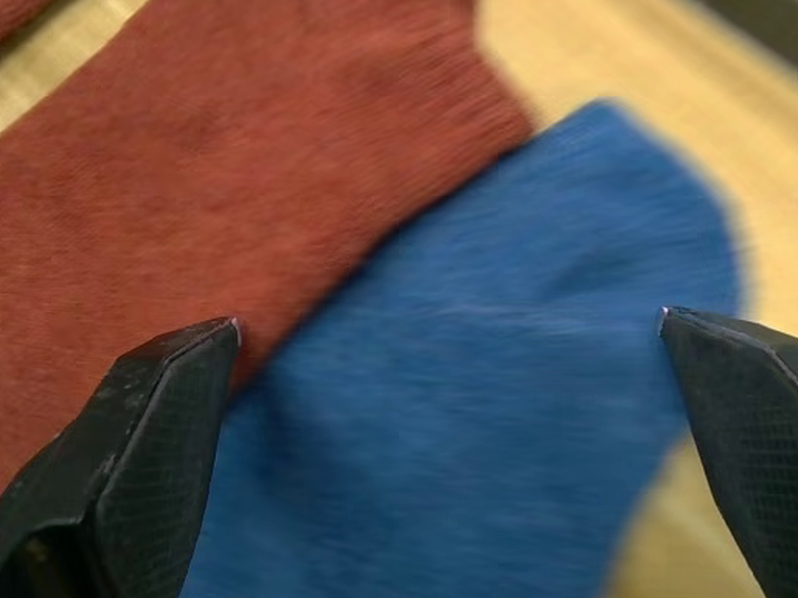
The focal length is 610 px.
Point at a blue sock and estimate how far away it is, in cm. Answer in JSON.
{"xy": [525, 364], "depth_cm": 10.2}
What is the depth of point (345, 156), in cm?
11.8
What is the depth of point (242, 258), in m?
0.112
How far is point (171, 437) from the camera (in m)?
0.073
